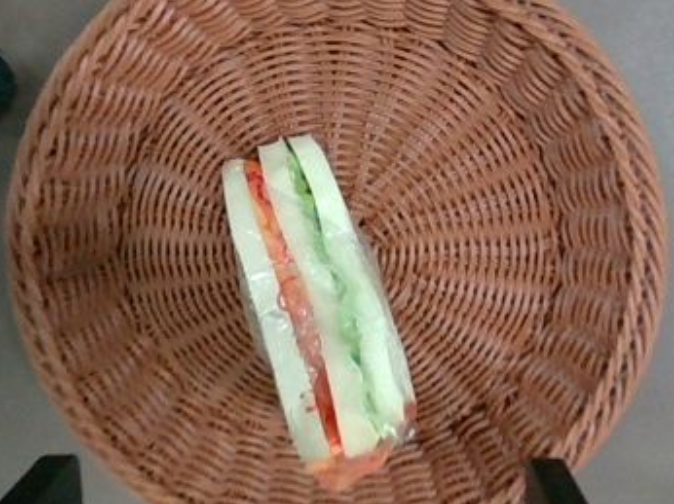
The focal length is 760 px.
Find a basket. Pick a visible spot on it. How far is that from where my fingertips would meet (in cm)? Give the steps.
Where the fingertips would meet: at (309, 470), depth ≈ 16.3 cm
Basket: at (517, 100), depth ≈ 35.5 cm
Forward = object depth − fingertip depth = 35.5 − 16.3 = 19.2 cm
Right of the fingertips ≈ 8.3 cm
Down from the fingertips ≈ -11.3 cm
Distance = √(forward² + right² + down²) = √(19.2² + 8.3² + (-11.3)²) = 23.8 cm
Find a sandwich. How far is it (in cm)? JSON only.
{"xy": [316, 316], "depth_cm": 30.1}
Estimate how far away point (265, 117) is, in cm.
36.5
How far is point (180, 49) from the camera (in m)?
0.348
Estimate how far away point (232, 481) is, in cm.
37.8
